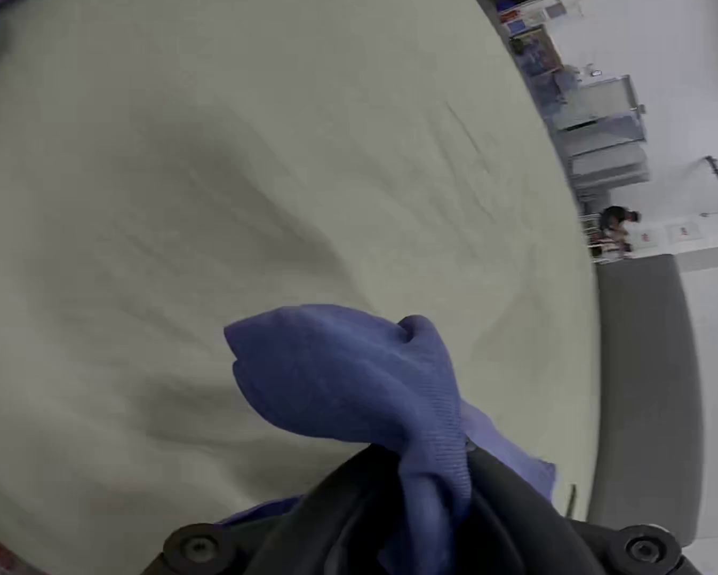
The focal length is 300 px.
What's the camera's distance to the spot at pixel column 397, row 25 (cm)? 38.0 cm.
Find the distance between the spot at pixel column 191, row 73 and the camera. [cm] 19.2 cm.
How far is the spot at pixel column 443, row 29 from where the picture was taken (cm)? 50.8 cm.
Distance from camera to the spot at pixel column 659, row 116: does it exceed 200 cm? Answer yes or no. Yes.
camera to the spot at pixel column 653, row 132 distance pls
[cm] 391.5 cm.
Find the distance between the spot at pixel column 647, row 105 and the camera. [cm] 358.8 cm.
